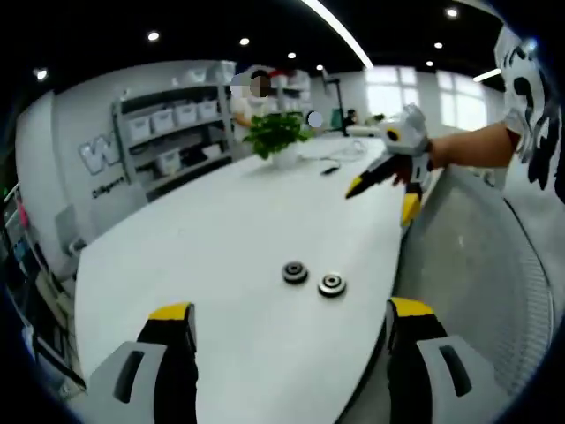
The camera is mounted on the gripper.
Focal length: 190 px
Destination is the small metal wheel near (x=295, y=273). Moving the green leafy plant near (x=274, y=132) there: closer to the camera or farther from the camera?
Closer

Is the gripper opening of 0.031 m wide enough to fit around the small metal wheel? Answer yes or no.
No

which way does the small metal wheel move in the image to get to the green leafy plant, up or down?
Up

